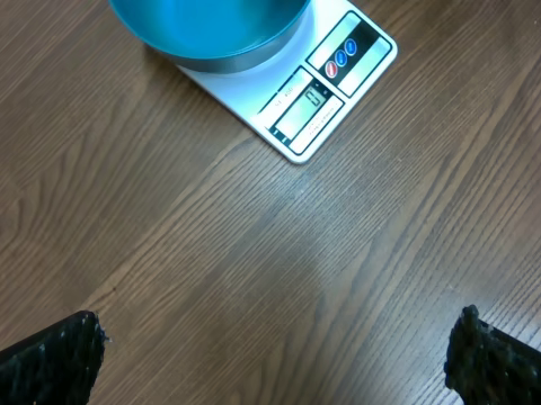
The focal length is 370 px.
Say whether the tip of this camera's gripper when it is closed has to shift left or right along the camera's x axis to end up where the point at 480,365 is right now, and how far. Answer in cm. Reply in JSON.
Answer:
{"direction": "right", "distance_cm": 4.6}

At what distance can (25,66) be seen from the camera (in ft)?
1.263

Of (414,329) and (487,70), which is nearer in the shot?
(414,329)

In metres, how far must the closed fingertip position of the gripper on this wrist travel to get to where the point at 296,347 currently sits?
0.258

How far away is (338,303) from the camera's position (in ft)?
1.099

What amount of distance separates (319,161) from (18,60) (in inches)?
13.02

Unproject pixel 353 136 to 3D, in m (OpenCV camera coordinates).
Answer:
(0.080, -0.064, 0.352)

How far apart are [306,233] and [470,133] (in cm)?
18.5

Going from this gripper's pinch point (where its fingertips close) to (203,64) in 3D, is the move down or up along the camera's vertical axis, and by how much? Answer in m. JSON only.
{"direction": "up", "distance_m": 0.140}

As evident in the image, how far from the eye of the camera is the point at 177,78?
372 millimetres

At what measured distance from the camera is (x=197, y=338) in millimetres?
340

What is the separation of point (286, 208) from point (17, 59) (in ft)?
1.058

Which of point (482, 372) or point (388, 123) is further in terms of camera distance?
point (388, 123)

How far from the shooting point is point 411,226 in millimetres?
338

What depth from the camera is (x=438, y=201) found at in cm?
33.9

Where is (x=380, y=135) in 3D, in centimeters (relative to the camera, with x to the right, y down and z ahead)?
(10.6, -6.5, 35.0)

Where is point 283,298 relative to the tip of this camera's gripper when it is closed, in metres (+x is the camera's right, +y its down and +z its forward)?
(0.010, 0.055, 0.244)

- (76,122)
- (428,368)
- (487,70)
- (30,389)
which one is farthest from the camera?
(76,122)

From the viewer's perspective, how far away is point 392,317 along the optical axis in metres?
0.330

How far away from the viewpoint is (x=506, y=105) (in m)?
0.345

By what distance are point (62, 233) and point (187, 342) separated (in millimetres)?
162

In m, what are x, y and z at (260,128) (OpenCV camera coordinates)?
(-0.009, -0.068, 0.339)

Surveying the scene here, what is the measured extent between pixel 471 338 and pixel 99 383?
0.356 m

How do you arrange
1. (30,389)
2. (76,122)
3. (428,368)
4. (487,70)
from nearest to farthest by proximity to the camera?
(30,389) → (428,368) → (487,70) → (76,122)

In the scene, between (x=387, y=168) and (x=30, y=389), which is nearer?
(x=30, y=389)

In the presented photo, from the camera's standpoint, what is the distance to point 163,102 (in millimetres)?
369

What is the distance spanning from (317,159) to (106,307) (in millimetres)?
245
